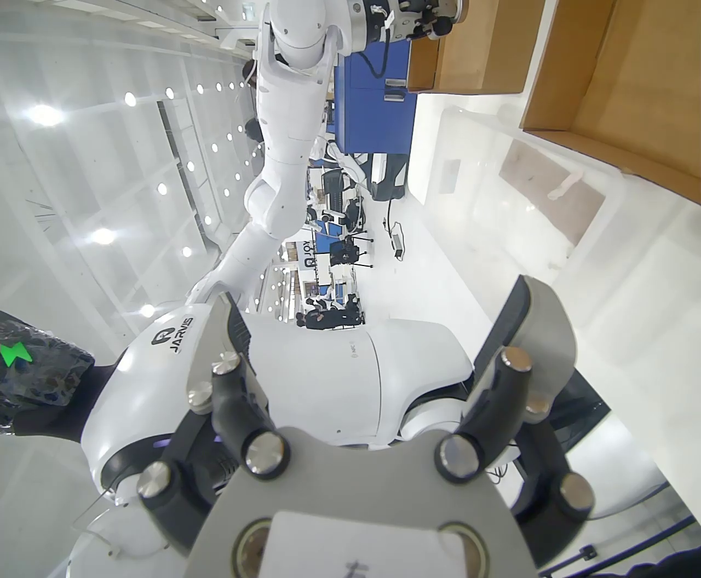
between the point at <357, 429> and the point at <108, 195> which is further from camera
The point at <108, 195>.

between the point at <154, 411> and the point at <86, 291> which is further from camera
The point at <86, 291>.

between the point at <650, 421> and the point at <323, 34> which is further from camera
The point at <323, 34>.

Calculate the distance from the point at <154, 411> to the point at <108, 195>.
Roughly 506.9 centimetres.

